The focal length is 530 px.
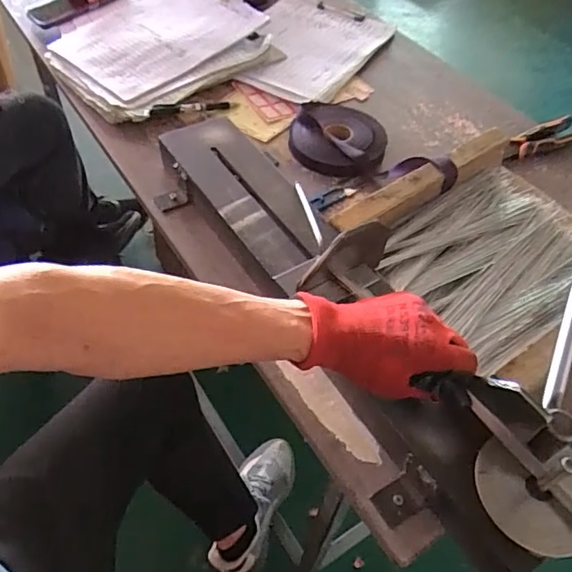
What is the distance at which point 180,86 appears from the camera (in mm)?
816

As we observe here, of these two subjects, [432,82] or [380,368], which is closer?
[380,368]

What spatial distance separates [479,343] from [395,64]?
0.607 metres

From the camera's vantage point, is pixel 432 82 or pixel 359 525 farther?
pixel 359 525

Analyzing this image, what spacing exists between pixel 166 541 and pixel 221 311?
2.589ft

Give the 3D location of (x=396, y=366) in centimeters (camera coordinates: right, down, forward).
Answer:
(8.6, 6.3, 41.1)

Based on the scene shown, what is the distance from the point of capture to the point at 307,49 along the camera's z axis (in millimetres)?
912

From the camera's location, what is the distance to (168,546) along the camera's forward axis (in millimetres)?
1006

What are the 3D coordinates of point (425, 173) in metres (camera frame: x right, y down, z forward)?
(0.167, -0.135, 0.633)

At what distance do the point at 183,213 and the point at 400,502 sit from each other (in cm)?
42.1

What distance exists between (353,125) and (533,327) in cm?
39.0

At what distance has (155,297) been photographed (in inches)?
15.00

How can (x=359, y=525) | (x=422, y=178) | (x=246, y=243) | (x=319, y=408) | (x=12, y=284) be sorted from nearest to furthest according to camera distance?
(x=12, y=284) < (x=319, y=408) < (x=246, y=243) < (x=422, y=178) < (x=359, y=525)

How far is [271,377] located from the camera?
1.714ft

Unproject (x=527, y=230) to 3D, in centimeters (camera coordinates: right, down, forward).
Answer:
(27.9, -6.4, 60.9)

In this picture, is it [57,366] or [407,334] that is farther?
[407,334]

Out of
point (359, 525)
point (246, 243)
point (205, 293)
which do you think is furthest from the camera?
point (359, 525)

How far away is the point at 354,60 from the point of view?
2.910 feet

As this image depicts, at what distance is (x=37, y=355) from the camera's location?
35.7 cm

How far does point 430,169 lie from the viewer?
0.636 m

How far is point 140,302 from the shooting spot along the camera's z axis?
0.376 meters

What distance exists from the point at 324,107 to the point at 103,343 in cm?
56.0

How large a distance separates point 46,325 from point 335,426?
276mm
